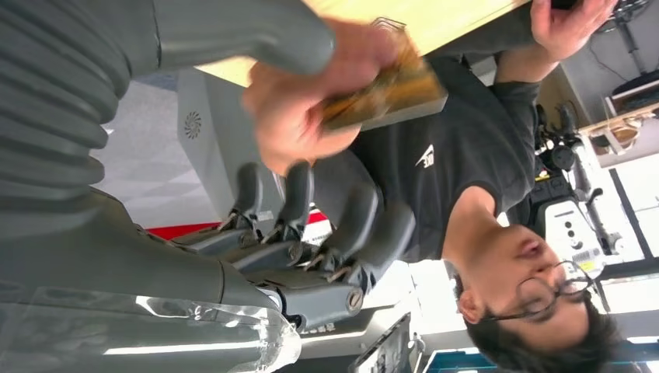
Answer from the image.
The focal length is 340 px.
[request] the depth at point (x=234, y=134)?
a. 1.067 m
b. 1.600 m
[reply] a
